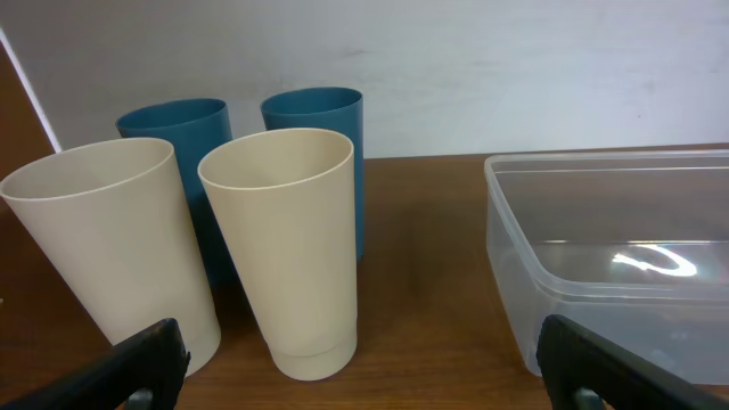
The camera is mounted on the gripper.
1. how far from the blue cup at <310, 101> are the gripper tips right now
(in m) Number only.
0.290
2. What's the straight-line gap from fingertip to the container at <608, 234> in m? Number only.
0.382
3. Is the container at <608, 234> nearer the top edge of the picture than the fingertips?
yes
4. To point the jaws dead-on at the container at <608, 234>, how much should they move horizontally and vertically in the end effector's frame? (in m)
right by 0.253 and down by 0.122
